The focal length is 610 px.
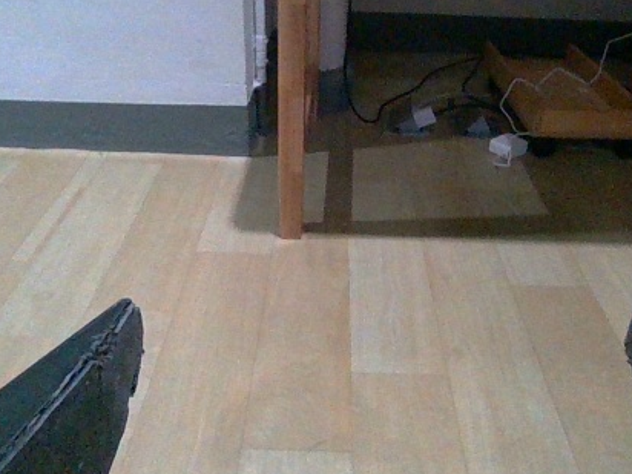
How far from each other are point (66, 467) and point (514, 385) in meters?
0.756

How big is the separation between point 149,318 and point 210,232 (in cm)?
21.4

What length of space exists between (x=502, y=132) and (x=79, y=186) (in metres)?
0.891

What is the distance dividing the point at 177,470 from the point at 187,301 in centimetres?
27.9

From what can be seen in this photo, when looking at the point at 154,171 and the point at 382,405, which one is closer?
the point at 382,405

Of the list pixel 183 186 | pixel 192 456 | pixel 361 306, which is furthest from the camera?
pixel 183 186

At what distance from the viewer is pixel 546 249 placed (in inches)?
39.32

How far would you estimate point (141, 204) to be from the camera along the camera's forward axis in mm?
1095

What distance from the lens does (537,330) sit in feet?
2.780

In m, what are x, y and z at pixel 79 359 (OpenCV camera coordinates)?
(-0.032, 0.016, 0.083)

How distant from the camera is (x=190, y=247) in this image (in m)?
0.998

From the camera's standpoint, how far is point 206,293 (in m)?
0.907

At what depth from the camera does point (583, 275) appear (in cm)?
94.6

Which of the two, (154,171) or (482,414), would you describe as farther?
(154,171)

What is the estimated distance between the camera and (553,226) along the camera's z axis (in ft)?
3.451

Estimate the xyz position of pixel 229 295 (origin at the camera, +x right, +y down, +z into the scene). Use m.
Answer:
(-0.126, 0.084, 0.904)

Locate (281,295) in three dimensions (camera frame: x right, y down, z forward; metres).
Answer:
(-0.050, 0.084, 0.905)

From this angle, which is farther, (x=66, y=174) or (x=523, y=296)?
(x=66, y=174)

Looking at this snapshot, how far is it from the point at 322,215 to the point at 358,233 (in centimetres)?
7.6

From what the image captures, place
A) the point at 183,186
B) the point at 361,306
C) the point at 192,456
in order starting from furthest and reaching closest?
1. the point at 183,186
2. the point at 361,306
3. the point at 192,456

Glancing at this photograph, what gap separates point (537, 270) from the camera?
3.131 ft

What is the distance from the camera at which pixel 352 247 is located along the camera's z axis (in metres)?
0.994

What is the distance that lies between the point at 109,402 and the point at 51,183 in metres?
1.161
